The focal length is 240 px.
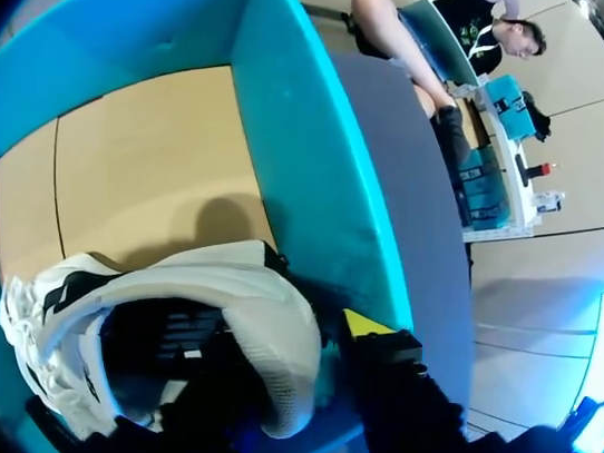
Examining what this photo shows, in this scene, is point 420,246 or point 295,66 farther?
point 420,246

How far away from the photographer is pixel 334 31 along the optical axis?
1317 millimetres

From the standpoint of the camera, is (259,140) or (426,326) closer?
(259,140)

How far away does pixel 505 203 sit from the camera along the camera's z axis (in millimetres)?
972

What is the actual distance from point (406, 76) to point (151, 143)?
41.2 centimetres

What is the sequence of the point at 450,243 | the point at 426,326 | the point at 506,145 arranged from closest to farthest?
the point at 426,326 → the point at 450,243 → the point at 506,145

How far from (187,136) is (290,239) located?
134 millimetres

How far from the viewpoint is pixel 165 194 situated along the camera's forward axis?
176mm

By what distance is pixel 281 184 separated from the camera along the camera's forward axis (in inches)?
6.28

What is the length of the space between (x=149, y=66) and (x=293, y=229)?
0.21m

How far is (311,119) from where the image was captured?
105 millimetres

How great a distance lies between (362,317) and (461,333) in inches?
14.97

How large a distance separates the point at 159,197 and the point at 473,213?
52.22 inches

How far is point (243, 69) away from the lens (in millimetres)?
168

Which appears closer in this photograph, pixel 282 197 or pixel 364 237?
pixel 364 237

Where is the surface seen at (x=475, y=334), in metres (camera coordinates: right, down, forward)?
(1.353, 0.863, 1.331)

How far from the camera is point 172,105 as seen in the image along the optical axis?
18.0cm

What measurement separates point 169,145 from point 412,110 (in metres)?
0.35

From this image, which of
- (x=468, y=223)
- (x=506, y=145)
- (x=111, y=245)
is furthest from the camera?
(x=468, y=223)

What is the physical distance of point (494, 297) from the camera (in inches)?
47.81

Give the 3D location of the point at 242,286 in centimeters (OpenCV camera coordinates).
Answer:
(-2.3, 2.3, 8.6)

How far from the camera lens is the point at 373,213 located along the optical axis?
89mm

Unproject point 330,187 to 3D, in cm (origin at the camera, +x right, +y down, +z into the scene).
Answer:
(1.3, -1.8, 10.9)
